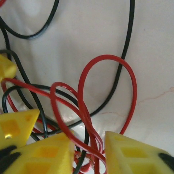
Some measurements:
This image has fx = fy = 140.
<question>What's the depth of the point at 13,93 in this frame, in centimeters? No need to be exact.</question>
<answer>13 centimeters</answer>
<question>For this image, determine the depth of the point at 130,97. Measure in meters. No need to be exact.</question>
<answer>0.12 meters</answer>
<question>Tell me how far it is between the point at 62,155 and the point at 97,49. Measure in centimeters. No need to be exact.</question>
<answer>8 centimeters</answer>
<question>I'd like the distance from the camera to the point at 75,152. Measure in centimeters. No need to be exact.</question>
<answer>13 centimeters</answer>
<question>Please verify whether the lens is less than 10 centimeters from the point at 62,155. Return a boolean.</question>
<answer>true</answer>
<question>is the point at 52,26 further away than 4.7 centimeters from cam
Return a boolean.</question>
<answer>true</answer>
